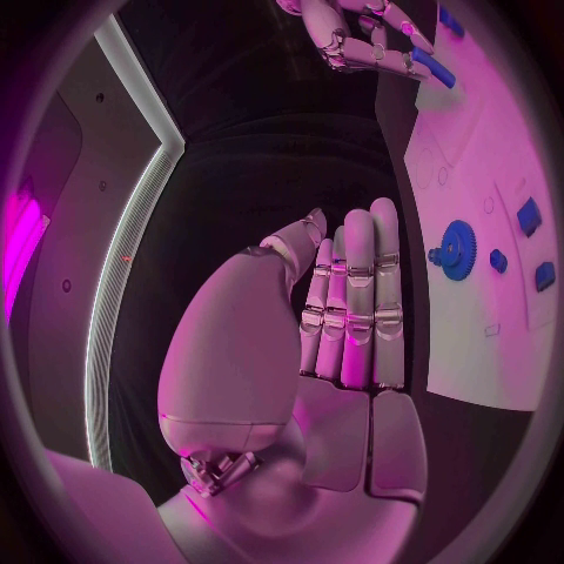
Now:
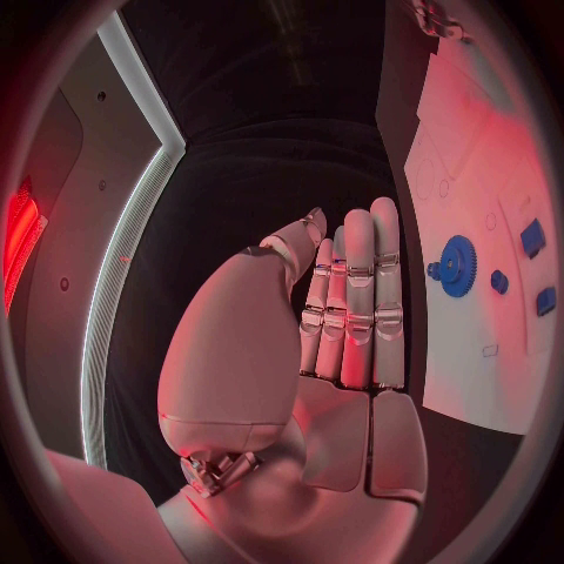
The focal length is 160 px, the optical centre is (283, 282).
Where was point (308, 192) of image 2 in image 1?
[308, 186]
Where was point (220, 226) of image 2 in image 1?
[221, 222]
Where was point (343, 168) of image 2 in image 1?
[343, 162]
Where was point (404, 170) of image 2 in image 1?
[404, 161]
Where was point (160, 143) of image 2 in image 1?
[159, 142]
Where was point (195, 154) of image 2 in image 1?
[194, 152]
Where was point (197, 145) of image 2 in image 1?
[197, 143]
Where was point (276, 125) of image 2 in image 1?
[275, 120]
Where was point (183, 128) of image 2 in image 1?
[182, 127]
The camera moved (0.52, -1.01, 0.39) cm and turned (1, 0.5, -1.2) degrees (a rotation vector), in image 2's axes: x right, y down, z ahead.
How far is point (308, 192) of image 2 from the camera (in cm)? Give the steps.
Match in image 1: (308, 186)
Lens distortion: too large to triangulate
Depth ~ 69.8 cm
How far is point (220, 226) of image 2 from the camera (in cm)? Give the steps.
Match in image 1: (221, 222)
Lens distortion: too large to triangulate
Depth ~ 77.1 cm
